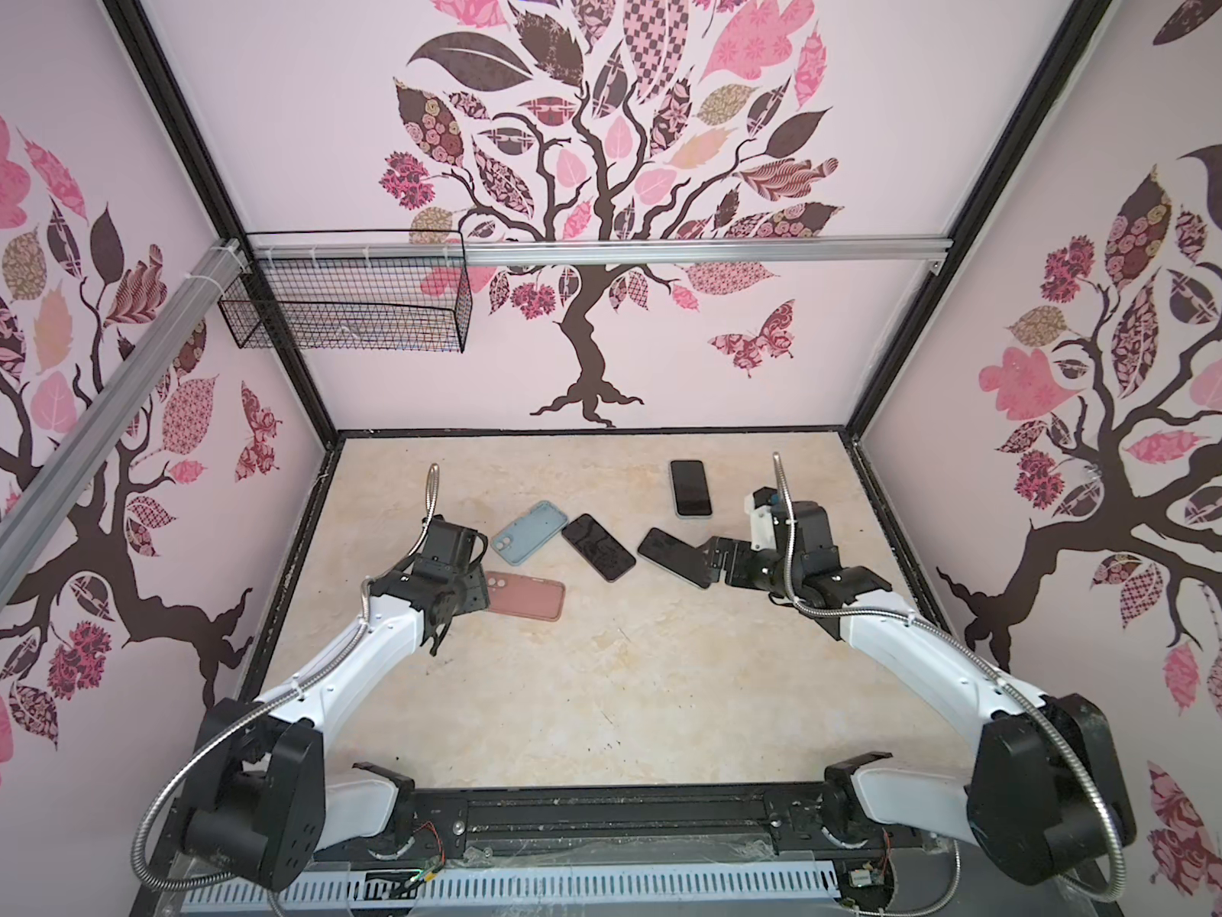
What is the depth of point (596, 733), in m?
0.837
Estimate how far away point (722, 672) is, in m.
0.898
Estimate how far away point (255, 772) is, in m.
0.451
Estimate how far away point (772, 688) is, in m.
0.879
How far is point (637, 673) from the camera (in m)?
0.893
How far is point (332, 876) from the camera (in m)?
0.719
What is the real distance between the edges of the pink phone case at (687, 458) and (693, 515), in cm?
13.7
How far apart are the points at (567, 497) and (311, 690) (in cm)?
70.4
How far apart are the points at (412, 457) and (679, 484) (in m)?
0.572
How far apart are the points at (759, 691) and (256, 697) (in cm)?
72.1
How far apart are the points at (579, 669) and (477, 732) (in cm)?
18.2
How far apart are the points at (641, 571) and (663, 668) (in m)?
0.179
